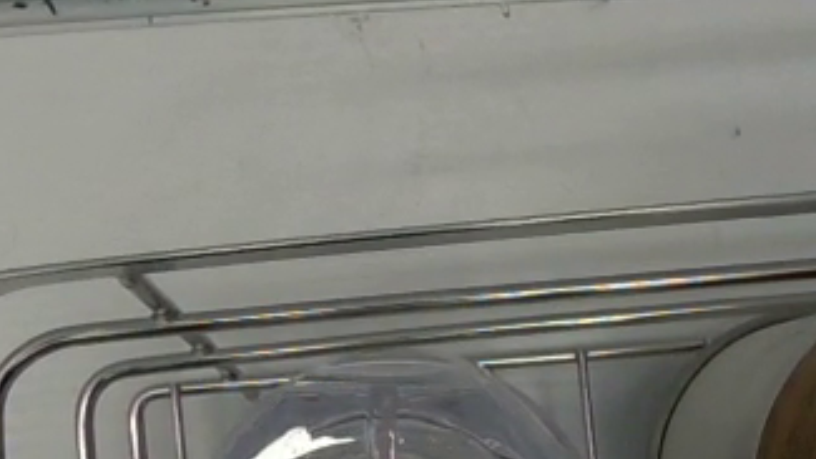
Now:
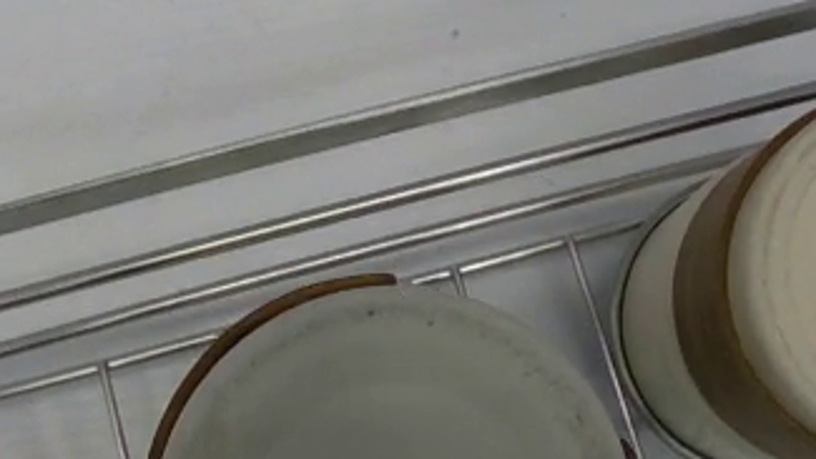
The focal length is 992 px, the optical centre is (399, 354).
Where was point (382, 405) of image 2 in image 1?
out of view
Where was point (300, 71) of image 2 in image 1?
[559, 158]
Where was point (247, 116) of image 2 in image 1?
[497, 203]
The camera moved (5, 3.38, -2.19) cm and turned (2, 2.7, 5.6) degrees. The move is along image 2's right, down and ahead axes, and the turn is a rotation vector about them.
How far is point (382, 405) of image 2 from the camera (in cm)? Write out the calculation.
Same point in image 1: out of view, so can't triangulate
Estimated depth ≈ 12.7 cm
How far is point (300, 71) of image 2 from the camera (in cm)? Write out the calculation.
Same point in image 1: (559, 158)
Lens distortion: small
Corrected for the turn = (559, 158) rotated by (-2, -2.7, -5.6) degrees = (493, 183)
Parallax in x = 493 - 300 = 193 px
Pixels from centre = 493 - 399 = 94 px
Depth = (focal length * move right - pixels from centre * move ahead) / parallax = (992 * 5 - 94 * (-2.19)) / 193 = (4960 - (-205.86)) / 193 = 5165.86 / 193 = 26.8 cm
